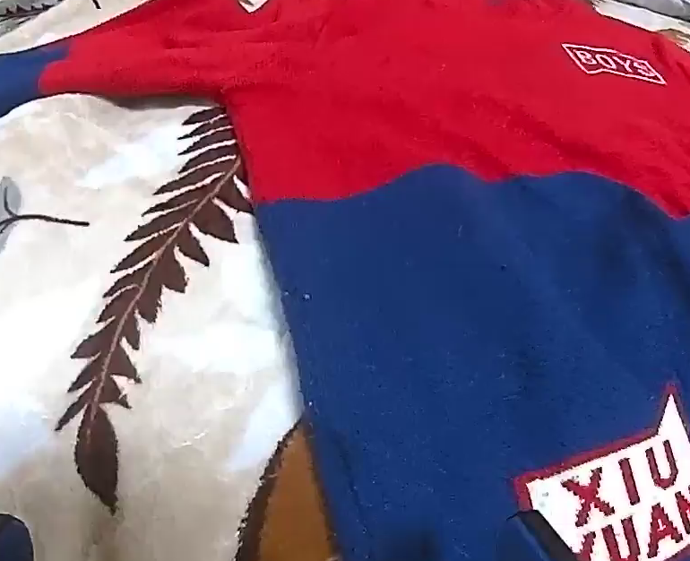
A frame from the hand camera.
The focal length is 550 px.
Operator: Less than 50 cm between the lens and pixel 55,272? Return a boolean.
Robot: True
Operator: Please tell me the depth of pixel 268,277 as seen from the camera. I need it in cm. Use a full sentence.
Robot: The camera is separated from pixel 268,277 by 20 cm.
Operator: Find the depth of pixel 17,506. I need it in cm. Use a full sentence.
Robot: Pixel 17,506 appears at a camera distance of 14 cm.
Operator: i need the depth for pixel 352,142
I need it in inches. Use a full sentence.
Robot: The z-distance from the camera to pixel 352,142 is 10 in.
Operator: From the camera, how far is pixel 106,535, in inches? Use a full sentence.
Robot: Looking through the camera, pixel 106,535 is about 5 in away.
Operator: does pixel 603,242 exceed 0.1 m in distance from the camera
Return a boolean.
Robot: True
